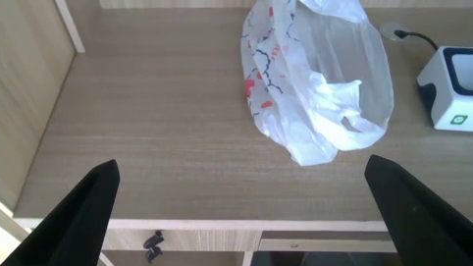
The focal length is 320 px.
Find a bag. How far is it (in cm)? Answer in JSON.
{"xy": [314, 73], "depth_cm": 34.8}
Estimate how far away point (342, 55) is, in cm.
52.6
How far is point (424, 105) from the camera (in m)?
0.499
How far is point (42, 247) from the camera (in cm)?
8.6
